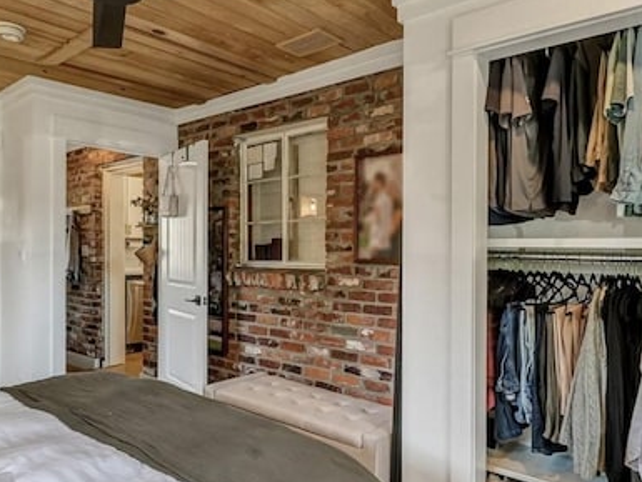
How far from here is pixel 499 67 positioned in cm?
219

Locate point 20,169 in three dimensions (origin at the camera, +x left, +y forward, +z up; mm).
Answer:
(2061, 3588, 489)

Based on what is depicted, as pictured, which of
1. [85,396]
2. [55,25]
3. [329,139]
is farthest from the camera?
[329,139]

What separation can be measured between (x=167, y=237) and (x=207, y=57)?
151 centimetres

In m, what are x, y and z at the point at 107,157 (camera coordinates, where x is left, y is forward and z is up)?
(2.21, 5.43, 0.86)

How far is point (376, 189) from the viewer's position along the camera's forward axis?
3.04 meters

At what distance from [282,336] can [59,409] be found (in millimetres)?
1756

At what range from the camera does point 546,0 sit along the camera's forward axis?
75.6 inches

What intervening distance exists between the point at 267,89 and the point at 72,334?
3.93 metres

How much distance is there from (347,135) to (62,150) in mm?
1930

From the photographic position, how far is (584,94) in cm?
212

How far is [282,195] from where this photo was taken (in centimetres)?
365

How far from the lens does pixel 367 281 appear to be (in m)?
3.09

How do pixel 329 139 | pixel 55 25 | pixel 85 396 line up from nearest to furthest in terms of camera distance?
1. pixel 85 396
2. pixel 55 25
3. pixel 329 139

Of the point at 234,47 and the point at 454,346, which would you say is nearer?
the point at 454,346

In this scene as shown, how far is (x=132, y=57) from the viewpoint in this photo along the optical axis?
310cm

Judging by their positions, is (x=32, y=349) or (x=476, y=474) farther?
(x=32, y=349)

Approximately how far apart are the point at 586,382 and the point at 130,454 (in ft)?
5.53

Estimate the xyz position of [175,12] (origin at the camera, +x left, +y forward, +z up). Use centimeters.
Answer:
(69, 253, 109)

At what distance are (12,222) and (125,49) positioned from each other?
1.62m

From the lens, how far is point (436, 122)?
2.23 metres

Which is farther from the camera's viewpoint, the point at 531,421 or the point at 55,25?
the point at 55,25

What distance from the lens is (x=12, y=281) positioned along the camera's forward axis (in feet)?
11.9
